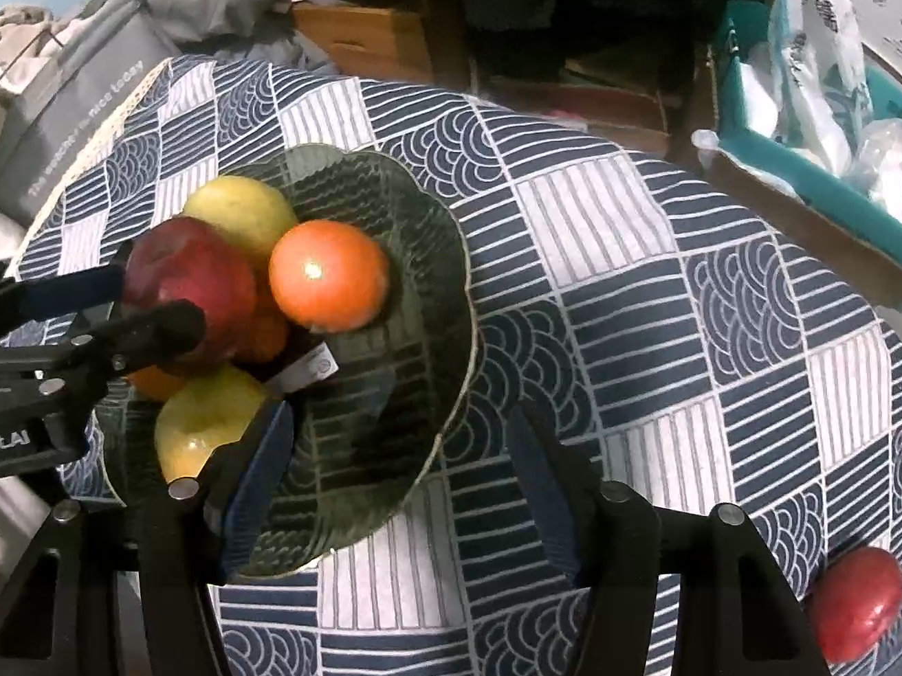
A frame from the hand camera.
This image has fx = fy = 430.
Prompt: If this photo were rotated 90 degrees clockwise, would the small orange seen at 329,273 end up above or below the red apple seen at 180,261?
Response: Below

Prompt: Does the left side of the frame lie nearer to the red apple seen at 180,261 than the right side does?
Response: Yes

